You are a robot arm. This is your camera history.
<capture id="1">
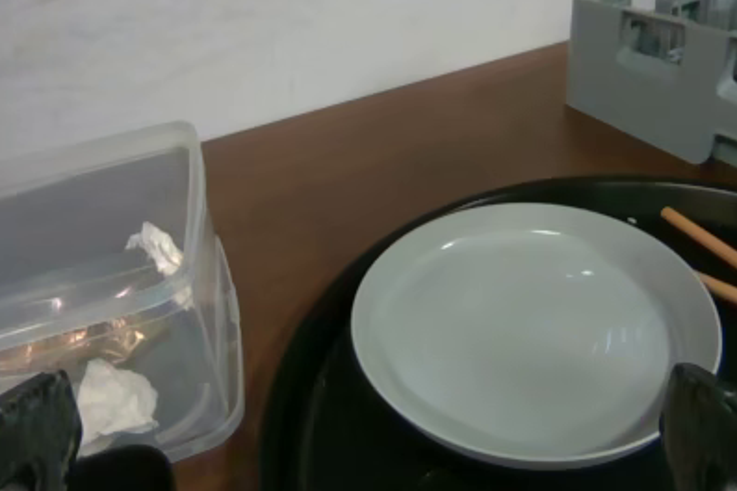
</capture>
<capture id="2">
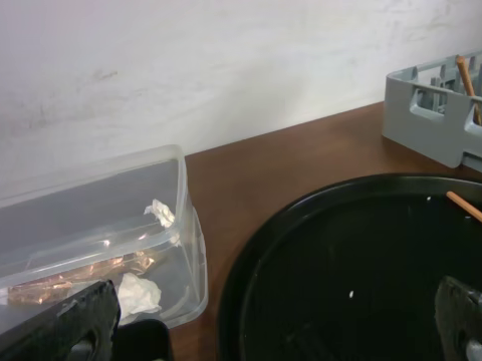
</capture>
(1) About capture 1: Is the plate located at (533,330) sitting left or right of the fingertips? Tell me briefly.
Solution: Right!
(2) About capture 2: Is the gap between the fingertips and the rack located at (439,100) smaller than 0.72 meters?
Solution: Yes
